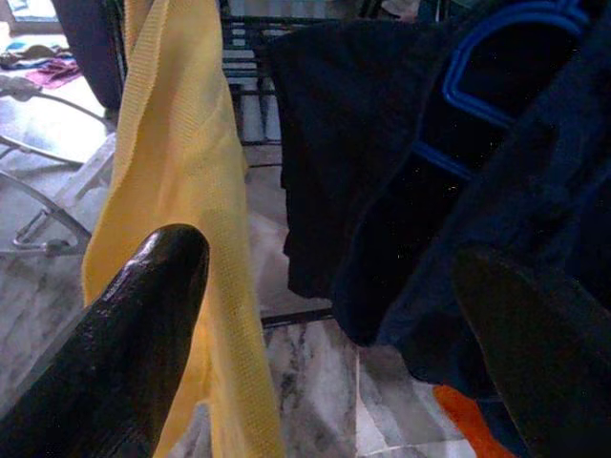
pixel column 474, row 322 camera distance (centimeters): 9
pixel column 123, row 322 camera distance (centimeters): 6
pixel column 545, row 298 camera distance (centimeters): 7
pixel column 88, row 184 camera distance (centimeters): 103
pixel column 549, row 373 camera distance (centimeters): 7
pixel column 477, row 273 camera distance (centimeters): 9
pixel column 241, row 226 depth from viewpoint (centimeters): 12
